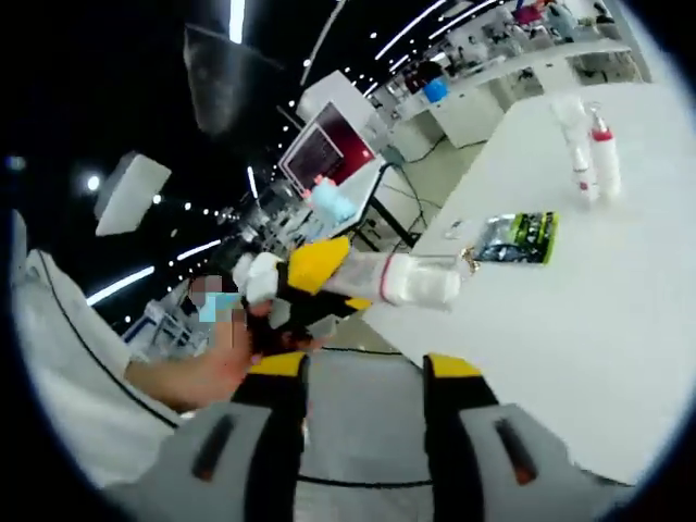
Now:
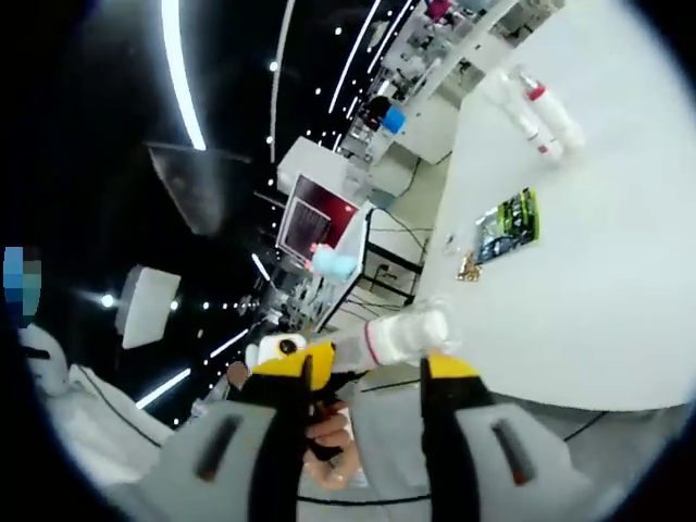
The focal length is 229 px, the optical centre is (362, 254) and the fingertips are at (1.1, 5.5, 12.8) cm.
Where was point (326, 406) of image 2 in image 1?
[292, 341]
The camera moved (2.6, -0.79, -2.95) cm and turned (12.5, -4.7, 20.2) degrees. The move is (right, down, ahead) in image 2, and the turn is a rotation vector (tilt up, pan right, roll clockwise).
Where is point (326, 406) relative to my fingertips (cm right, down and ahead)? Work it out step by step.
In image 1: (292, 341)
Lens distortion: too large to triangulate
Depth ≈ 19.7 cm
Right of the camera ≈ -3.8 cm
Down from the camera ≈ 15.7 cm
From the fingertips = (right, down, depth) − fingertips = (-3.8, 15.7, 19.7) − (1.1, 5.5, 12.8) = (-4.9, 10.2, 6.9) cm
Between the fingers? no
